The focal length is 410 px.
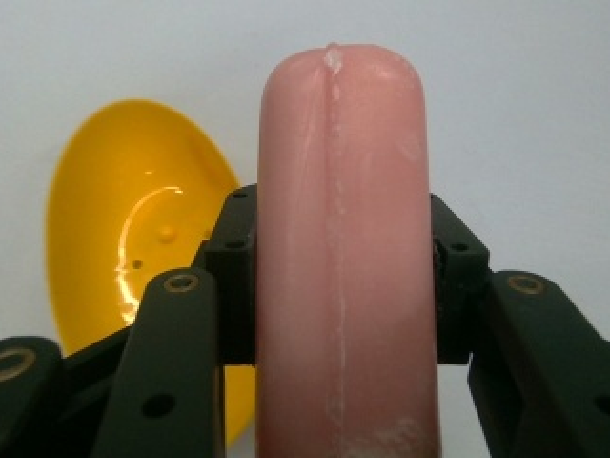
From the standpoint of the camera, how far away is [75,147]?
155mm

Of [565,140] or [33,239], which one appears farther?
[565,140]

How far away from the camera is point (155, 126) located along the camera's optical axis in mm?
162

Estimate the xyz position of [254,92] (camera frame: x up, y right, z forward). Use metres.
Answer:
(0.074, -0.027, 0.222)

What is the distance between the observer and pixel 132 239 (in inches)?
6.66

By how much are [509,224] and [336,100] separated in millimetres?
165

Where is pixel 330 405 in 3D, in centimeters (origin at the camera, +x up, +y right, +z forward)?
(-3.0, 0.4, 7.0)

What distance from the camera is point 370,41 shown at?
0.781 feet

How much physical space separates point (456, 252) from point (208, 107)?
0.174m

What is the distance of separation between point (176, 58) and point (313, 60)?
0.174 metres

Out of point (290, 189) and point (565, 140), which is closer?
point (290, 189)

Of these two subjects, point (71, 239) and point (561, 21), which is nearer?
point (71, 239)

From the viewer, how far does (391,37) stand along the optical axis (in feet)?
0.788

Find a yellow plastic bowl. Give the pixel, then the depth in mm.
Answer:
[136, 218], 170 mm

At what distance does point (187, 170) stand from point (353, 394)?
4.93 inches

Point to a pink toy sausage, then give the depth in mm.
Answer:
(342, 191), 75 mm

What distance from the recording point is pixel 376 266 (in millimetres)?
74

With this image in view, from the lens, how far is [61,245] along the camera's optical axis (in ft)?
0.499

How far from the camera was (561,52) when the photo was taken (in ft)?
0.803
